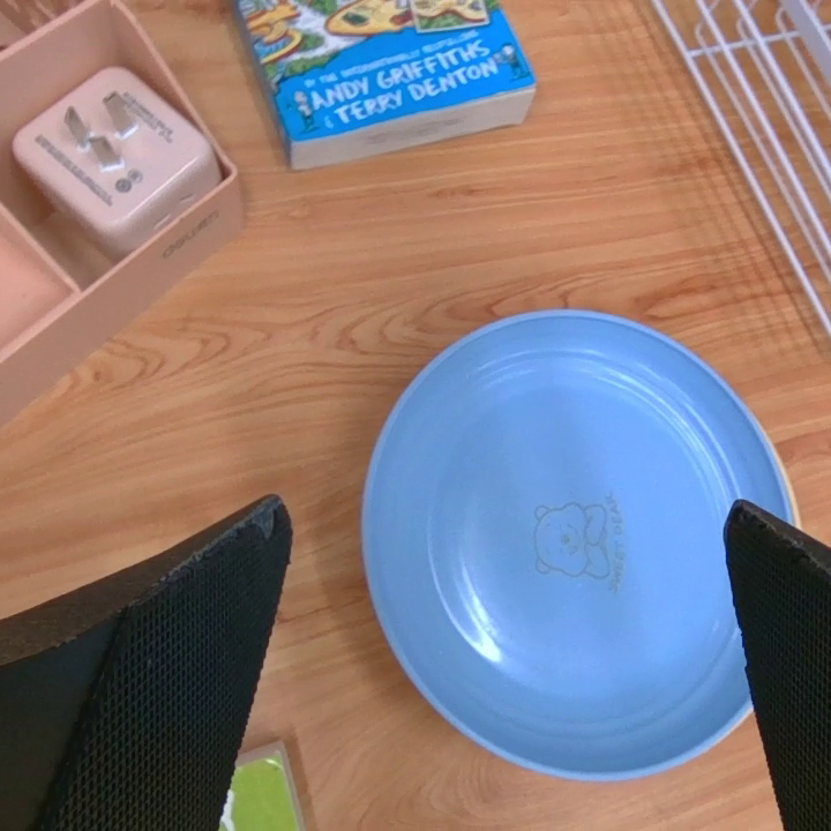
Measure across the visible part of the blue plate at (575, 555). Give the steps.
Real span ~ 19.7 cm
Edge pixels: (520, 764), (621, 318)
Span in the image = sqrt((621 - 520)**2 + (764 - 318)**2) = 457 px
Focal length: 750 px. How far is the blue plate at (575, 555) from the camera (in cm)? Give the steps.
Distance = focal length * real span / span in the image = 750 * 19.7 / 457 = 32.3 cm
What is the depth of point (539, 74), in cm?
42.7
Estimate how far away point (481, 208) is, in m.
0.394
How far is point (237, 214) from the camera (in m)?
0.344
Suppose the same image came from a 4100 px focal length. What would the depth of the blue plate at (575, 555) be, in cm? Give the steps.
Distance = focal length * real span / span in the image = 4100 * 19.7 / 457 = 176.7 cm
